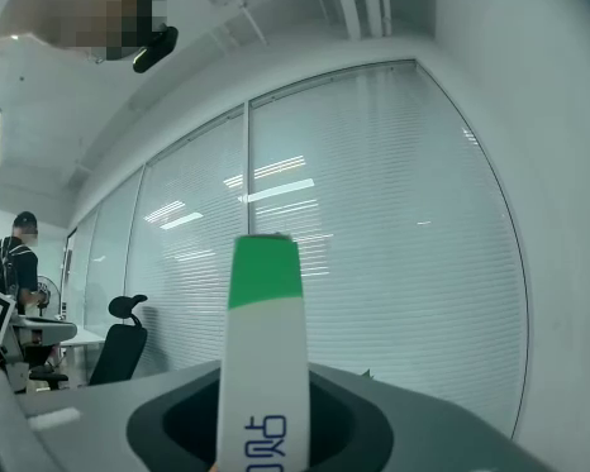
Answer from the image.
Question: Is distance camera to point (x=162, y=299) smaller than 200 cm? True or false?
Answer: True

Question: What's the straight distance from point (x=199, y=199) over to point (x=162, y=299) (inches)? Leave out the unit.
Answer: 24.4

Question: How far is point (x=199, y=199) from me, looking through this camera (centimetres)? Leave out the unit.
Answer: 98.7

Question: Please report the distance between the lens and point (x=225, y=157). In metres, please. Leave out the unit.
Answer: 1.010

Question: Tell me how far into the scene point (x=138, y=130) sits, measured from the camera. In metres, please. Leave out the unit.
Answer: 1.566

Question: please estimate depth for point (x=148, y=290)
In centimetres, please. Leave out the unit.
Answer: 93.8

